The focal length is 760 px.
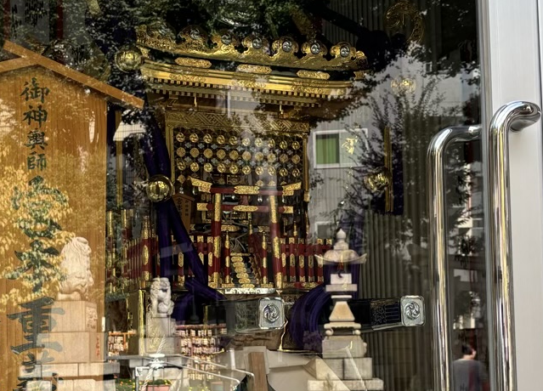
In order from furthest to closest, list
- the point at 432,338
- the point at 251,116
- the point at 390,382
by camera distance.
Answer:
1. the point at 251,116
2. the point at 390,382
3. the point at 432,338

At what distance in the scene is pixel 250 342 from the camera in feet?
5.58

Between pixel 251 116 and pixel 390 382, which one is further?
pixel 251 116

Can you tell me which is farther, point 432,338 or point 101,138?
point 101,138

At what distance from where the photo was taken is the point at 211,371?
1.69 metres

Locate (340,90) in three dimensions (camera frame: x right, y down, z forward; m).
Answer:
(0.16, -0.25, 1.79)

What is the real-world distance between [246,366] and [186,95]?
0.65m

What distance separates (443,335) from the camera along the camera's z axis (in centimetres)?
102

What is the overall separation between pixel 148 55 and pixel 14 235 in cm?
55

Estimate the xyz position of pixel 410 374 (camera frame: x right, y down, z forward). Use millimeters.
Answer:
(255, 327, 1390)

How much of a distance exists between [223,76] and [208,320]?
1.91 feet

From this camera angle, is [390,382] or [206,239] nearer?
[390,382]

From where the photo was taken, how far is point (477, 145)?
105 cm

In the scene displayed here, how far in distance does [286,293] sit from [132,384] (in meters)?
0.40

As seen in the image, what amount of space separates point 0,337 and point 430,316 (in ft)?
2.76

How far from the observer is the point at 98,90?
1.71 meters

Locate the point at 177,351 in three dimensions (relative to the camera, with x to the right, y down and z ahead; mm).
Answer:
(-212, 350, 1709)

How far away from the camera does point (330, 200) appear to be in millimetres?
1757

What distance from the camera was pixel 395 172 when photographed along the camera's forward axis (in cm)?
152

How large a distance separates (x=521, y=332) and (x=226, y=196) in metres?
0.99

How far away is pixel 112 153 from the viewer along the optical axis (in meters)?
1.73

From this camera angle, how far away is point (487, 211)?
100cm

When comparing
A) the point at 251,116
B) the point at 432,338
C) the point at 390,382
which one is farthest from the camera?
the point at 251,116
